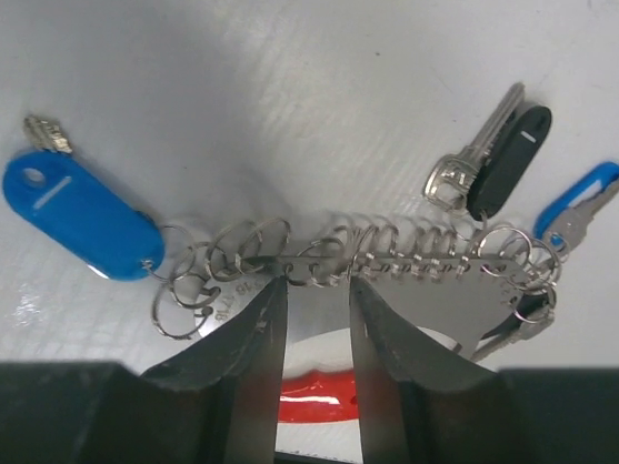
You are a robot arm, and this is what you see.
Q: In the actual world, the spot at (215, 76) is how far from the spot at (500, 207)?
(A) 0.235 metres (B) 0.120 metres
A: (B)
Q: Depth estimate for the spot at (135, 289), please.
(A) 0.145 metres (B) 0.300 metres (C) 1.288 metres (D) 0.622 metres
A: (A)
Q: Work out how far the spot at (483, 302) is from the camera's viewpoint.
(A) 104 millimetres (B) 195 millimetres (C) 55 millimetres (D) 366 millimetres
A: (B)
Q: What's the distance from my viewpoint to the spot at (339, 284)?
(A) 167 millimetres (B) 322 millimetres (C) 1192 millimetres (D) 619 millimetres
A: (A)
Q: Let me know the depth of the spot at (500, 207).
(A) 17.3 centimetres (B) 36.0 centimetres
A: (A)
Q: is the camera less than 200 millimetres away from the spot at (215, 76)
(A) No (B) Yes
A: (B)
